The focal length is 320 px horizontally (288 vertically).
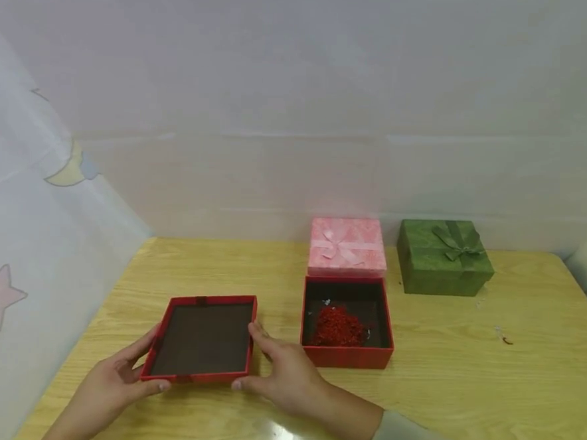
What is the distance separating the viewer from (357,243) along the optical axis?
2.021 feet

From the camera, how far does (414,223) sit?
0.65 m

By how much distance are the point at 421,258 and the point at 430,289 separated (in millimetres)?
82

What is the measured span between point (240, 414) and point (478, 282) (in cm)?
49.0

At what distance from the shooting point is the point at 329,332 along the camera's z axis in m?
0.54

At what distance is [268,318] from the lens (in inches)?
24.38

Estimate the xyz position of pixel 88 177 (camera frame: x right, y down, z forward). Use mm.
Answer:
(-375, -86, 607)

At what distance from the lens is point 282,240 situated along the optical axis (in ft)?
2.48

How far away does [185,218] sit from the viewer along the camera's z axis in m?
0.72

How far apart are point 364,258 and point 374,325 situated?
0.471 feet

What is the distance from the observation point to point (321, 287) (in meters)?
0.65

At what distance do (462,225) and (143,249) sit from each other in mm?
721

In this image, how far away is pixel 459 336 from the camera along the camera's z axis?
1.853 feet

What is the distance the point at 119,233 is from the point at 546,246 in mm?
919

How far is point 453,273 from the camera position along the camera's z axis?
22.41 inches

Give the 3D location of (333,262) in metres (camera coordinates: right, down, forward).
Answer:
(0.076, 0.089, 0.587)

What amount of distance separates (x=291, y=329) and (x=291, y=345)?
0.16 meters

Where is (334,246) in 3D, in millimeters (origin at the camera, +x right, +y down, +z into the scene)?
(80, 58, 611)

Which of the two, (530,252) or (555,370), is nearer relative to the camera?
(555,370)

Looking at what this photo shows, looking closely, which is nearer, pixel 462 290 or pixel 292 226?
pixel 462 290
